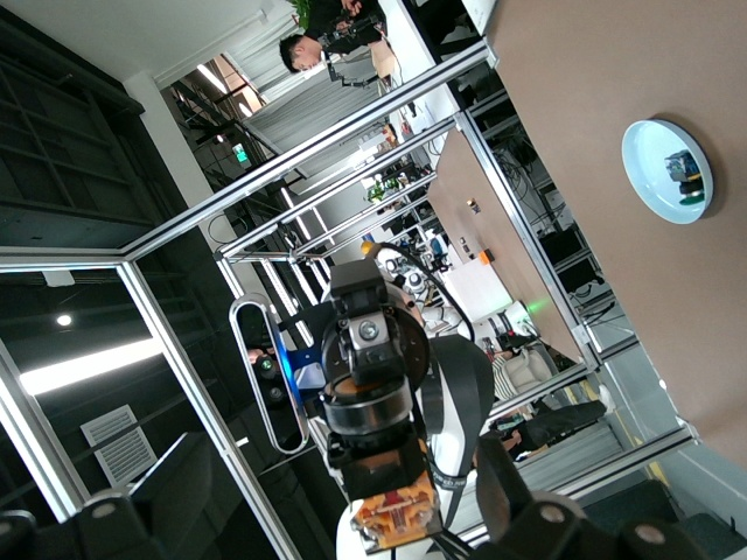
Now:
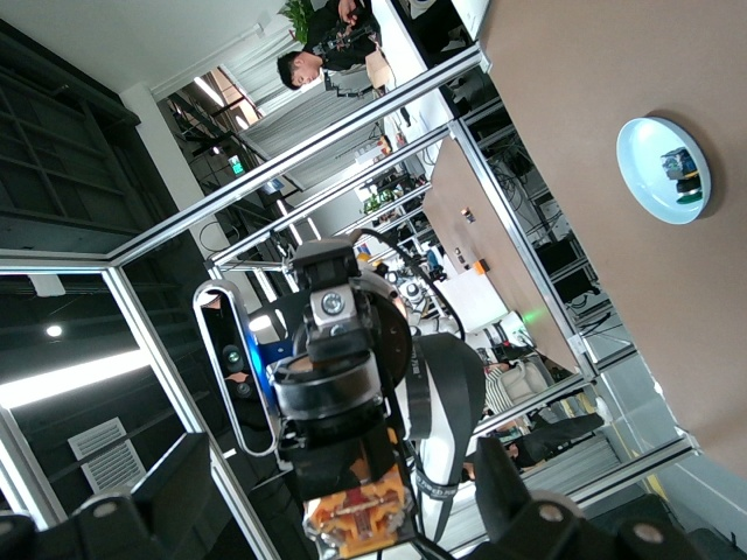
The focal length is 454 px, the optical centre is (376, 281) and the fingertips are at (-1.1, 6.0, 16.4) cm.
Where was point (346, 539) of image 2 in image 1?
[384, 533]
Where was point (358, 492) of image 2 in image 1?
[395, 494]
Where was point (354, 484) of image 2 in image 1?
[392, 488]
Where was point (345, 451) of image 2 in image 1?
[384, 461]
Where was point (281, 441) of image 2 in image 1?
[330, 452]
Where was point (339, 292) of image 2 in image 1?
[373, 320]
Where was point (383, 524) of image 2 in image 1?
[415, 520]
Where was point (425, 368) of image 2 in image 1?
[438, 369]
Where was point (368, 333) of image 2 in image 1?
[402, 359]
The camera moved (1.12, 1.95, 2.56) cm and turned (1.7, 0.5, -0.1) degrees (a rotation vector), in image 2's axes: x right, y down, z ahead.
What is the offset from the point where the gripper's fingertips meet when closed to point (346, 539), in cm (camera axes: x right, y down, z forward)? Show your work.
Match in image 1: (384, 533)
Lens distortion: small
Without the rotation = (384, 533) rotated by (-1.7, -0.5, 0.1) degrees = (380, 551)
Shift in x = 380 - 346 = 34 px
Pixels from centre = 380 - 376 = 4 px
Depth = (focal length × move right - pixels from centre × move ahead) / shift = (454 × 1.12 - 4 × 2.56) / 34 = (508.48 - 10.24) / 34 = 498.24 / 34 = 14.7 cm
Right of the camera = (x - centre x) × depth / focal length = (346 - 376) × 14.7 / 454 = -1.0 cm
Down from the camera = (y - centre y) × depth / focal length = (539 - 281) × 14.7 / 454 = 8.4 cm
Offset = (right, down, depth) - fingertips = (-1.0, 8.4, 14.7) - (-1.1, 6.0, 16.4) = (0.1, 2.4, -1.7) cm
If I closed now, would that point be between the fingertips? no
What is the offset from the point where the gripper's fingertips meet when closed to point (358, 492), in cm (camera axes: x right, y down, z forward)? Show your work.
Match in image 1: (395, 494)
Lens distortion: small
Without the rotation = (395, 494) rotated by (-1.7, -0.5, 0.1) degrees = (391, 511)
Shift in x = 391 - 358 = 33 px
Pixels from centre = 391 - 376 = 15 px
Depth = (focal length × move right - pixels from centre × move ahead) / shift = (454 × 1.12 - 15 × 2.56) / 33 = (508.48 - 38.4) / 33 = 470.08 / 33 = 14.2 cm
Right of the camera = (x - centre x) × depth / focal length = (358 - 376) × 14.2 / 454 = -0.6 cm
Down from the camera = (y - centre y) × depth / focal length = (492 - 281) × 14.2 / 454 = 6.6 cm
Offset = (right, down, depth) - fingertips = (-0.6, 6.6, 14.2) - (-1.1, 6.0, 16.4) = (0.5, 0.6, -2.2) cm
If I closed now, would that point be between the fingertips? yes
